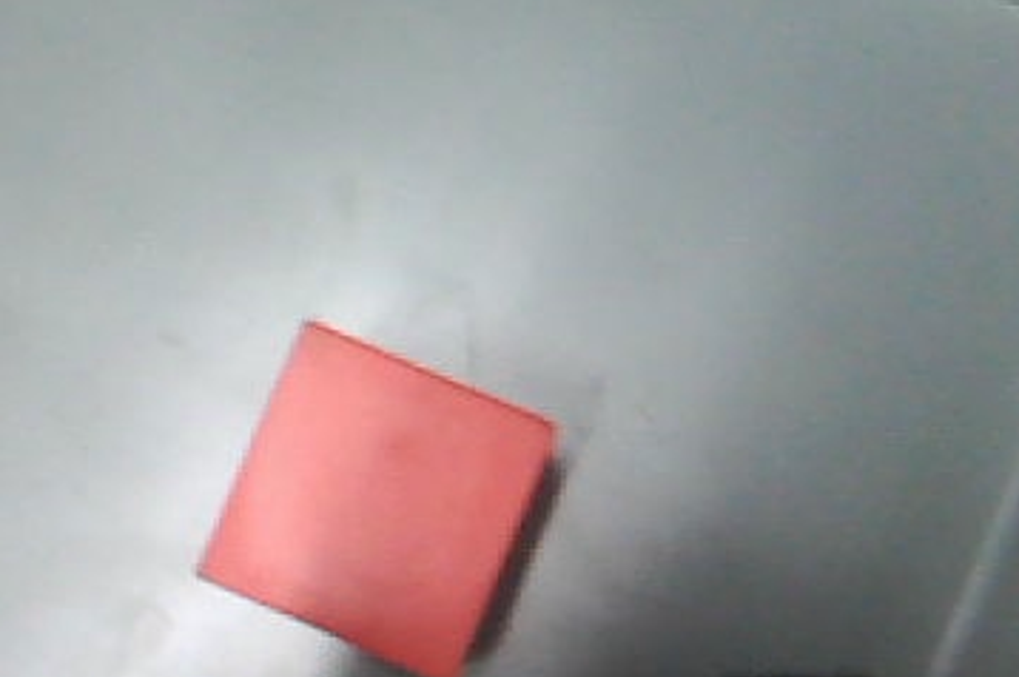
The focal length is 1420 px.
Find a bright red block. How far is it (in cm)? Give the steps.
Location: (385, 479)
Edge pixels: (252, 449), (507, 556)
Span in pixels = sqrt((507 - 252)^2 + (556 - 449)^2) = 277 px
Actual span: about 3.4 cm
Distance from the camera = focal length * actual span / span in pixels = 1420 * 3.4 / 277 = 17.4 cm
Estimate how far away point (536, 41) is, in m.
0.216
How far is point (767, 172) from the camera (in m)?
0.212
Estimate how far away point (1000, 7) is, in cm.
21.2
